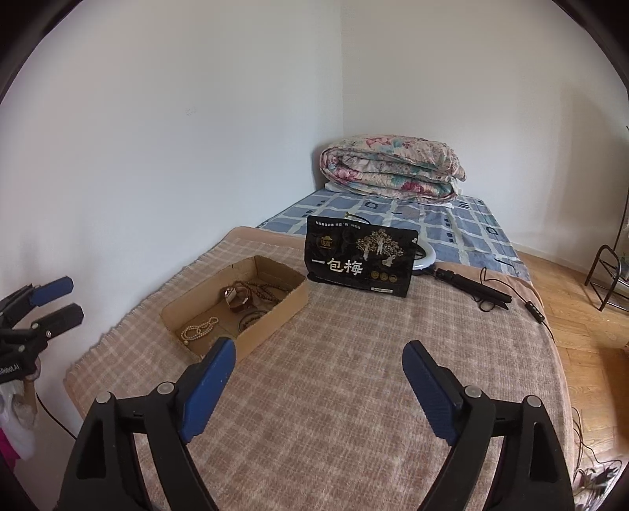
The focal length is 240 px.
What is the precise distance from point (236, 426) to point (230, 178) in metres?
0.694

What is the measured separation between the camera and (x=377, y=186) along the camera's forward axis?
3.756 feet

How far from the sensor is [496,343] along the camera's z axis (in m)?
0.360

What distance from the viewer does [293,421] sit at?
284 millimetres

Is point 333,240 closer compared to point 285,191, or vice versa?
point 333,240

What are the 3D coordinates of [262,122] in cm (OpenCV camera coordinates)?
(-19.8, -55.4, 75.5)

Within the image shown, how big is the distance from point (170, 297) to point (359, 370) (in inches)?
17.77

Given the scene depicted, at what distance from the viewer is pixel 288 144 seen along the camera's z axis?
951mm

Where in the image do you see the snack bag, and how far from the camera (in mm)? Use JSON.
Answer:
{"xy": [360, 256], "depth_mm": 497}

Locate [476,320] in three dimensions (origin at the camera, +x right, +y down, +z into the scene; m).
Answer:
(0.335, 0.100, 0.418)

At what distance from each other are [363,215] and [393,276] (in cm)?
51.0

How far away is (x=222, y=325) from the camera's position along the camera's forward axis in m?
0.434

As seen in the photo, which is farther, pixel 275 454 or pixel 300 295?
pixel 300 295

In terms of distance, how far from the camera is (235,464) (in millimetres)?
225

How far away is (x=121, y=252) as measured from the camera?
423 millimetres

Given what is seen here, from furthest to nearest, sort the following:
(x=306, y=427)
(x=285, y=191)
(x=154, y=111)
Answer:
(x=285, y=191), (x=154, y=111), (x=306, y=427)

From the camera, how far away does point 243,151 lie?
721mm

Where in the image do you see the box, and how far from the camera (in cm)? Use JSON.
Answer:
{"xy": [236, 307], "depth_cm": 45.9}

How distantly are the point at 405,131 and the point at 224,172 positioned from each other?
1.242 meters
